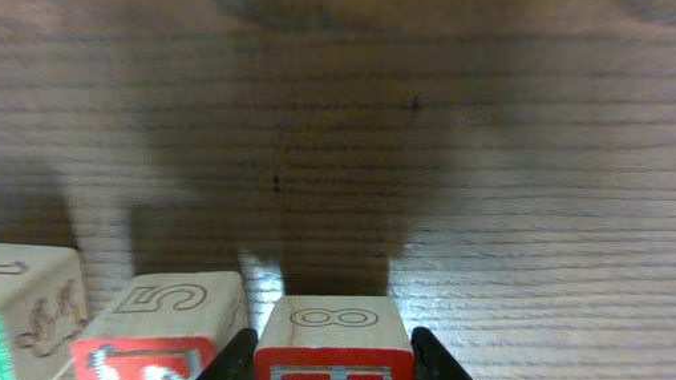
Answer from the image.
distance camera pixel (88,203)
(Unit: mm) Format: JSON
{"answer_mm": 108}

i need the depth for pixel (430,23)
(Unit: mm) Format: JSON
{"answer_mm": 99}

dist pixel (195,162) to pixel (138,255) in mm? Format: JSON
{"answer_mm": 30}

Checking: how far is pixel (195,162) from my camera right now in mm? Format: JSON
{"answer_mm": 106}

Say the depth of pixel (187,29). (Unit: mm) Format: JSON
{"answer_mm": 98}

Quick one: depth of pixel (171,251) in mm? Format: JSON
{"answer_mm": 112}

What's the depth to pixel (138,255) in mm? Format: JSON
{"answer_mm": 112}

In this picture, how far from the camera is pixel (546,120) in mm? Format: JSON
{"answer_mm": 105}

